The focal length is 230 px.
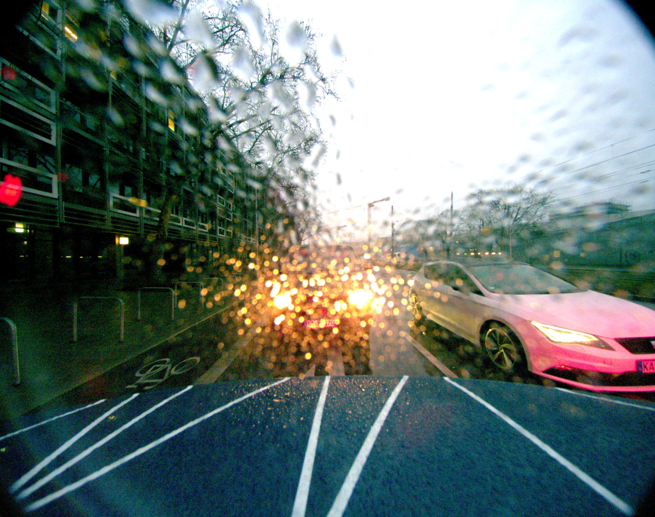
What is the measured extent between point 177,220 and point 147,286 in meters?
13.4

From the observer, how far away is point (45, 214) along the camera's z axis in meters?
10.6

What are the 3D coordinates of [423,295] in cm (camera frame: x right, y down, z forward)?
(208, 76, 507)

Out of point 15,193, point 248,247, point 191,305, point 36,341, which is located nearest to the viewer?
point 36,341

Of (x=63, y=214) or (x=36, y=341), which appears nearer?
(x=36, y=341)

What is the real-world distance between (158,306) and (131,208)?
1299cm

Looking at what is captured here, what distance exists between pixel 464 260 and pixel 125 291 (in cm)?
6843

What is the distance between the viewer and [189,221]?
22.1 metres

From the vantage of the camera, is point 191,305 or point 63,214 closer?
point 191,305

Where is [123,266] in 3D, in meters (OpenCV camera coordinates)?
(-14.61, 0.40, 16.36)

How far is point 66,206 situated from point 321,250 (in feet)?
47.1

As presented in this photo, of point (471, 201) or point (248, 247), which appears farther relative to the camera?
point (471, 201)

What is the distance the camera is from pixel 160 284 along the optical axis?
443 inches

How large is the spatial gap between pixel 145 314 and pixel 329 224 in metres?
57.4

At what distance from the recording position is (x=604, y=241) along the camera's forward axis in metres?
34.2

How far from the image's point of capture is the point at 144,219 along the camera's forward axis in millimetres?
17889

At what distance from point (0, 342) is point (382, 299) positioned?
9.71m

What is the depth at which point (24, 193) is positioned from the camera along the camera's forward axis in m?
9.77

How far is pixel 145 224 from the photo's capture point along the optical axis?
1659cm

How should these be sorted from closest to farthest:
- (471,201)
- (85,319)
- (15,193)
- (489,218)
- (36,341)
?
(36,341) < (85,319) < (15,193) < (471,201) < (489,218)

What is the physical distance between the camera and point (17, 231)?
1360 centimetres

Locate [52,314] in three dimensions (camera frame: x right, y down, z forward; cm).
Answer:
(-820, 160, 682)

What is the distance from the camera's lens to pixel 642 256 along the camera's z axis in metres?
29.8
